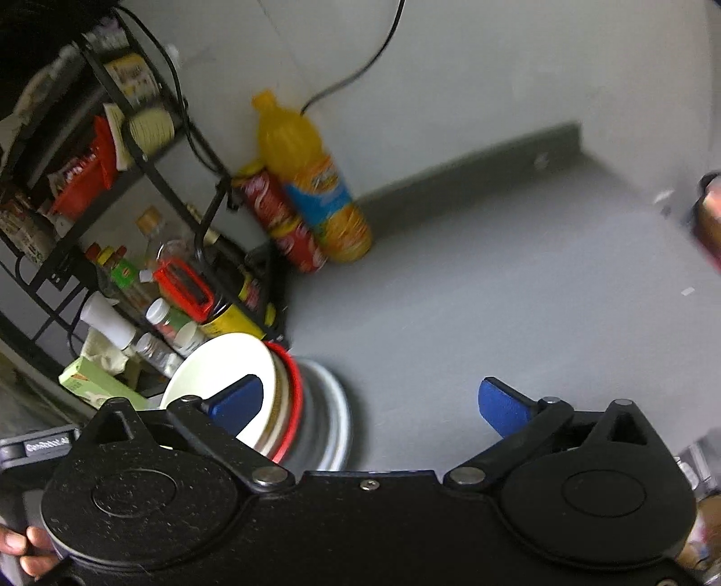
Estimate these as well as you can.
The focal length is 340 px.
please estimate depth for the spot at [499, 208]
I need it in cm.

About 45.8cm

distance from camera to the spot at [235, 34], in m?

About 0.311m

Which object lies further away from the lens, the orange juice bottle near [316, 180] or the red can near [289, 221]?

The red can

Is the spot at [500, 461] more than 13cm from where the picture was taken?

Nope

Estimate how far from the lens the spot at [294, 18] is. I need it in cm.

About 31.1cm

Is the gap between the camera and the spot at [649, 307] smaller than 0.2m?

Nope

